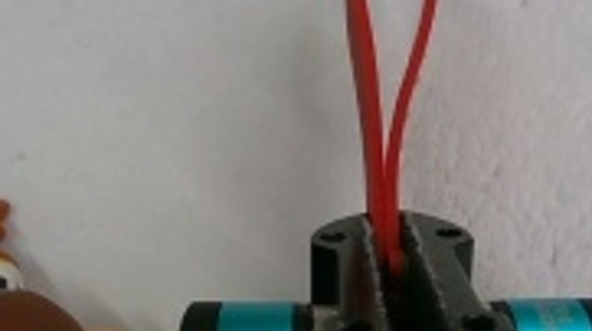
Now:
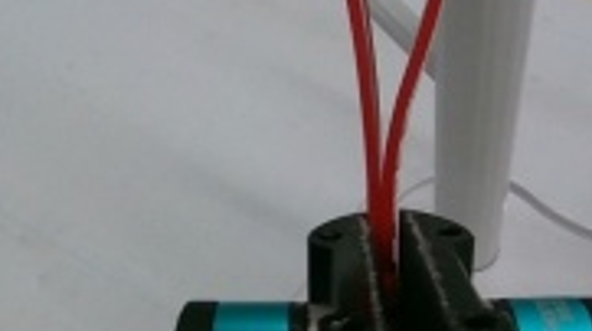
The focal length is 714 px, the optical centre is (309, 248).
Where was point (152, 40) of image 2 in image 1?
out of view
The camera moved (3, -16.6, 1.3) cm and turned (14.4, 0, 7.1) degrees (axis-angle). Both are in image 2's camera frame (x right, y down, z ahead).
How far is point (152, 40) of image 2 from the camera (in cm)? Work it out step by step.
Match in image 1: out of view, so can't triangulate
Depth by eye: about 30.8 cm
